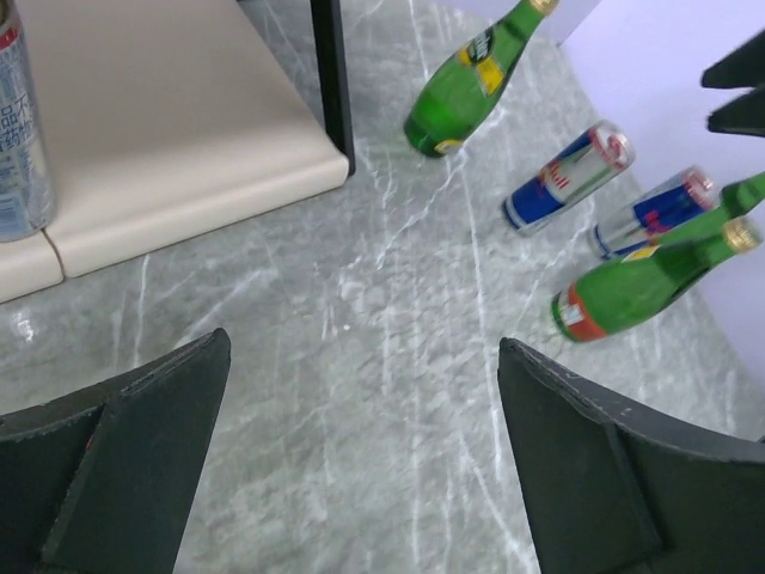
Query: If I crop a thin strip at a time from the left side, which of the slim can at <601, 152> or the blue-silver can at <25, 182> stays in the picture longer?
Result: the slim can
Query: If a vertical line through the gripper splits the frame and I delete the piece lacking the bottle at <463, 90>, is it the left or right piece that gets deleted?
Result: left
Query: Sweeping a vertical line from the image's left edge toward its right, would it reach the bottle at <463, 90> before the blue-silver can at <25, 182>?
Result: no
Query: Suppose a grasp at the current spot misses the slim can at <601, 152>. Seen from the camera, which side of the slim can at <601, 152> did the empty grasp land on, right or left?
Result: left
